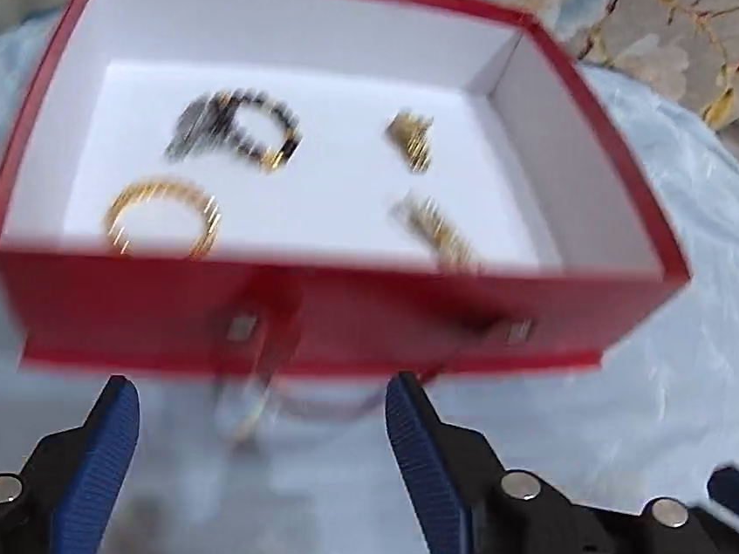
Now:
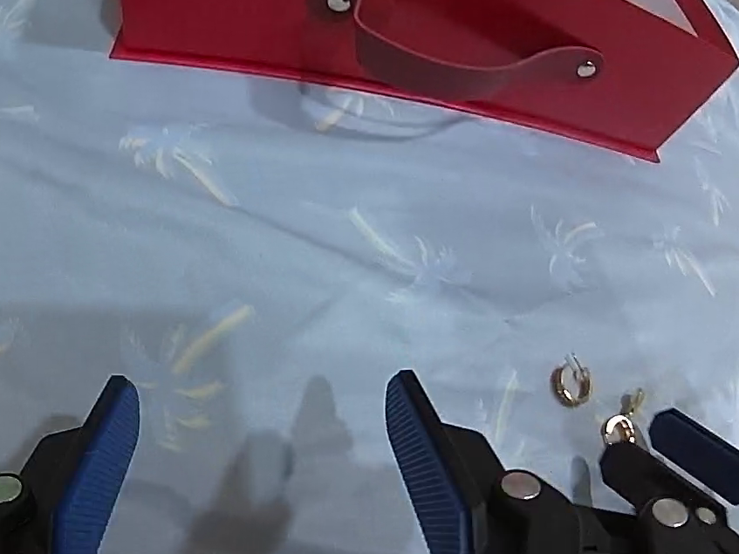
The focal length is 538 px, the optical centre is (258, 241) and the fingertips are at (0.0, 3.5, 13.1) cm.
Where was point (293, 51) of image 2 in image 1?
[204, 354]
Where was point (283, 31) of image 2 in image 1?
[190, 337]
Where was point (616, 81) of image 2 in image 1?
[553, 325]
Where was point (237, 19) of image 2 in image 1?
[142, 337]
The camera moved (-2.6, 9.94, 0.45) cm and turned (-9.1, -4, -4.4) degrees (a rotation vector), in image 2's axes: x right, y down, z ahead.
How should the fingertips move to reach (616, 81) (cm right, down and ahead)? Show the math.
Same point in image 1: (553, 325)
Lens distortion: too large to triangulate
Depth ~ 22.5 cm
Right of the camera ~ 18.5 cm
Down from the camera ~ -8.3 cm
From the fingertips = (right, down, depth) - fingertips = (18.5, -8.3, 22.5) - (0.0, 3.5, 13.1) = (18.5, -11.8, 9.4) cm
If I closed now, would that point be between the fingertips? no
